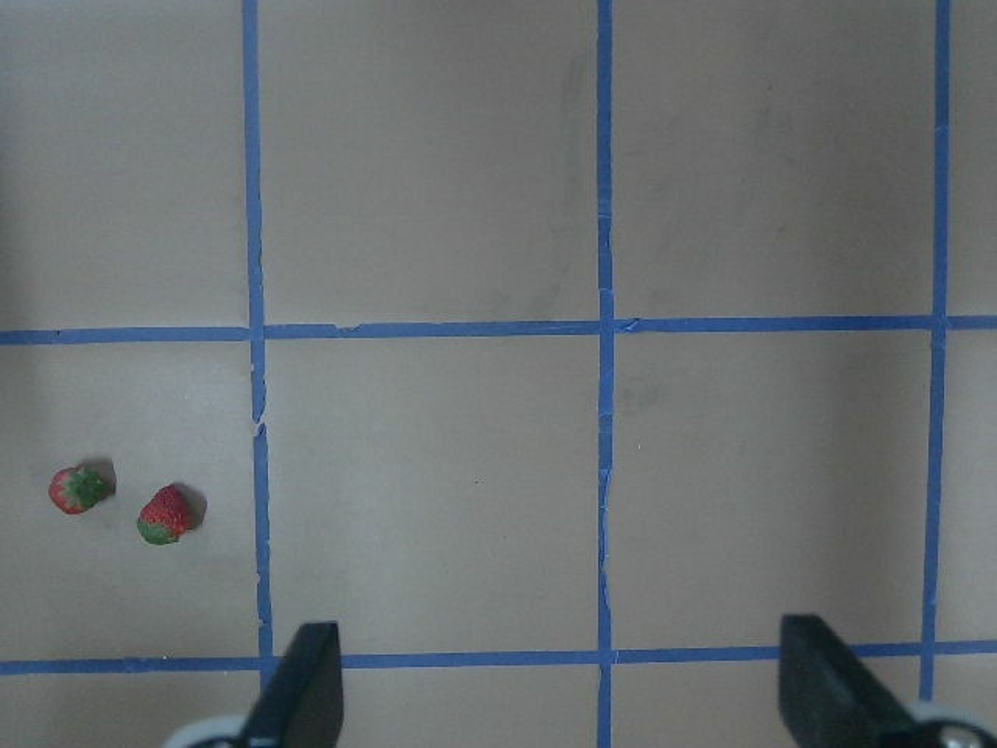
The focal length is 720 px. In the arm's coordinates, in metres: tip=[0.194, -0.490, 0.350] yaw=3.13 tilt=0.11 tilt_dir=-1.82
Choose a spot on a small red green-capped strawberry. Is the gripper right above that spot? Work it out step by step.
Small red green-capped strawberry: at (78, 486)
Going straight down, the gripper lands at: (511, 458)
Gap right in the picture ≈ -0.291 m
Gap up in the picture ≈ -0.008 m
Picture right, in the arm's axes = (cos(yaw), sin(yaw)) = (cos(3.13), sin(3.13)) = (-1.000, 0.012)
Picture up, in the arm's axes = (-sin(yaw), cos(yaw)) = (-0.012, -1.000)
Move = gap right × picture right + gap up × picture up = -0.291 × (-1.000, 0.012) + (-0.008) × (-0.012, -1.000) = (0.291, 0.005) m
Goal = tip + move = (0.194, -0.490) + (0.291, 0.005) = (0.485, -0.485) m
Length of the move = √(0.291² + 0.005²) = 0.291 m
Lined up (within 0.02 m)? 0.291 ≥ 0.02, so no
